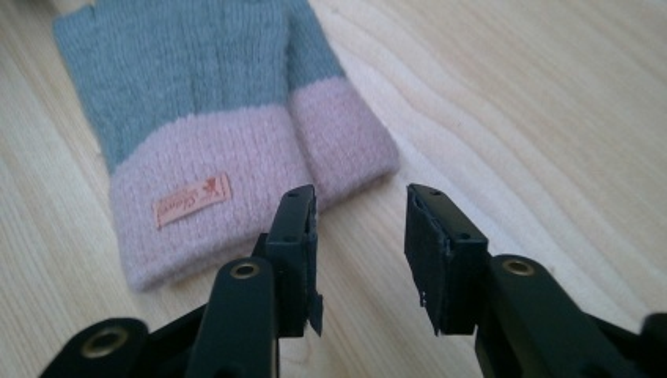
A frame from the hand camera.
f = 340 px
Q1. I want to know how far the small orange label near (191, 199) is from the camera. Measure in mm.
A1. roughly 132 millimetres

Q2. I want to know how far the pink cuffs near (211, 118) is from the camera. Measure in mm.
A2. roughly 144 millimetres

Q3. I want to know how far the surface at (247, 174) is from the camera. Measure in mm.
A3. roughly 134 millimetres

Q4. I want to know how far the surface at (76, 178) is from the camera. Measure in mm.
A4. roughly 158 millimetres

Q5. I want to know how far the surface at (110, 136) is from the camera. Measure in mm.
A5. roughly 155 millimetres

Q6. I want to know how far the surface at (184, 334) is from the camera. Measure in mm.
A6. roughly 64 millimetres

